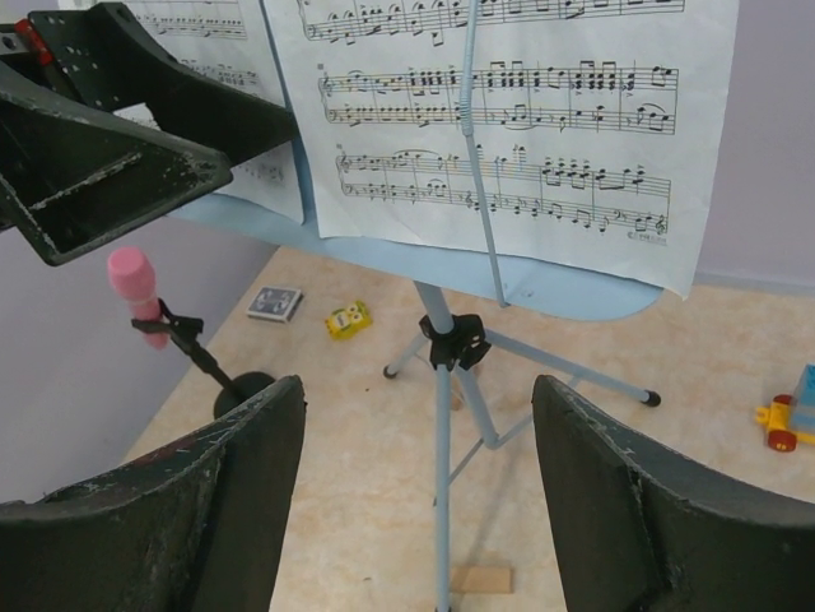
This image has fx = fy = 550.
Question: From the wrist camera view, how far is the sheet-music page at 601,73 from the fingertips?
Answer: Approximately 13.6 centimeters

